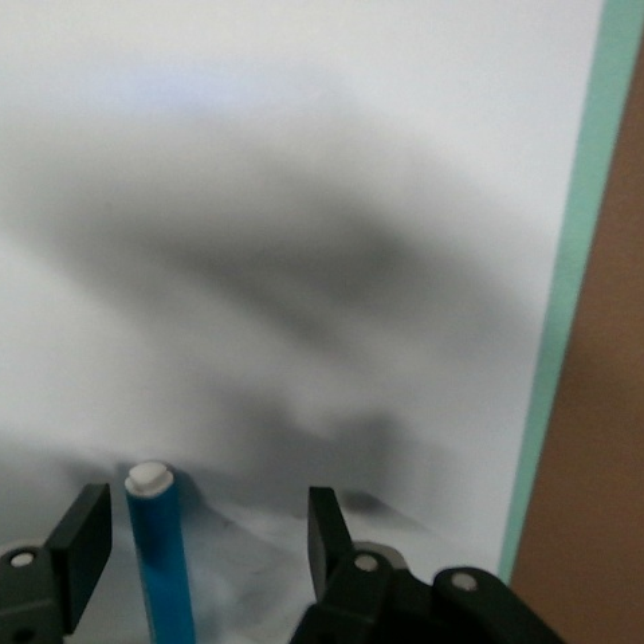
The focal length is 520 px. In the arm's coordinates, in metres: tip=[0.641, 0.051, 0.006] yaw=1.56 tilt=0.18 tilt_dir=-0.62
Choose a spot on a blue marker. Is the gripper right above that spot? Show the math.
Blue marker: pixel (161, 564)
Spot straight below the gripper: (215, 498)
Gap right in the picture ≈ -0.016 m
Gap up in the picture ≈ -0.016 m
Picture right, in the arm's axes = (cos(yaw), sin(yaw)) = (cos(1.56), sin(1.56)) = (0.011, 1.000)
Picture up, in the arm's axes = (-sin(yaw), cos(yaw)) = (-1.000, 0.011)
Move = gap right × picture right + gap up × picture up = -0.016 × (0.011, 1.000) + (-0.016) × (-1.000, 0.011) = (0.016, -0.016) m
Target = tip + move = (0.641, 0.051) + (0.016, -0.016) = (0.657, 0.035) m
Distance to move = √(0.016² + (-0.016)²) = 0.023 m
Lined up (within 0.02 m)? 0.023 ≥ 0.02, so no
